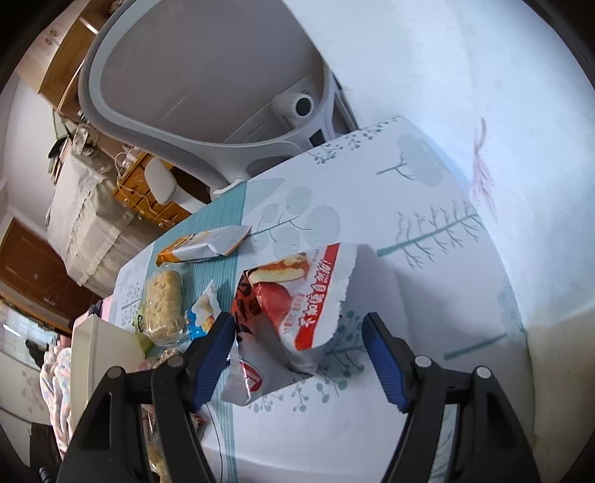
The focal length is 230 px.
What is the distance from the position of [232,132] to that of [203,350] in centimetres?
39.8

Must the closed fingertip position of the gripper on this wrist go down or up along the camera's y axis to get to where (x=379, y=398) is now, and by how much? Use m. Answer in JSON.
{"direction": "down", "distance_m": 0.052}

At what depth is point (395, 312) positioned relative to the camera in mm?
136

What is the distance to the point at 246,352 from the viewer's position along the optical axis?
0.339ft

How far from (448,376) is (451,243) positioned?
0.328ft

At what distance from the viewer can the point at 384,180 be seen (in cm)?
18.4

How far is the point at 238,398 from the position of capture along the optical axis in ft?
0.352

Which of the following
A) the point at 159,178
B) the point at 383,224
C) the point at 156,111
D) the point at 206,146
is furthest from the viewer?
the point at 159,178

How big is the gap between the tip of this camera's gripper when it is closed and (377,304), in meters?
0.054

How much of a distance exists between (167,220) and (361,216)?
1.398 metres

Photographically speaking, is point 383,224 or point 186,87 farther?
point 186,87

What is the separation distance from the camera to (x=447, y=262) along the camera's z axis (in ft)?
0.428

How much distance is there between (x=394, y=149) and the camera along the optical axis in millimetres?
193

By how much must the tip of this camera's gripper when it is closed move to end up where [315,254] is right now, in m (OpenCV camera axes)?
(0.009, -0.037, 0.008)

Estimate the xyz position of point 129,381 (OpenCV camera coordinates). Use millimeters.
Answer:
(-67, 50, 61)

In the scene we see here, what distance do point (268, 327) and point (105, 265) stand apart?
1974 mm

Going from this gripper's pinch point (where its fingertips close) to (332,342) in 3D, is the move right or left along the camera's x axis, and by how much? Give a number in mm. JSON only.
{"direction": "right", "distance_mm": 22}

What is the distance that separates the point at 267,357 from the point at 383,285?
89 mm

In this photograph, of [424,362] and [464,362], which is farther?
[464,362]

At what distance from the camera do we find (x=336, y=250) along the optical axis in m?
0.139

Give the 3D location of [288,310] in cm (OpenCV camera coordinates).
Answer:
(-0.5, 2.6, 10.8)

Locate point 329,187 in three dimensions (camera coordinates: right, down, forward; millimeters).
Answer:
(30, -67, 212)

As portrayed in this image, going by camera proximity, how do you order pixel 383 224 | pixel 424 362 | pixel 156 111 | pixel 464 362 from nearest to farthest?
pixel 424 362
pixel 464 362
pixel 383 224
pixel 156 111

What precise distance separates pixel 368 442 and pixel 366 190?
0.643ft

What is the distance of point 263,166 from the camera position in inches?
15.91

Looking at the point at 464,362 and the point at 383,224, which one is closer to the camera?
the point at 464,362

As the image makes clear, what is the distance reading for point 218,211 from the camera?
29.0 centimetres
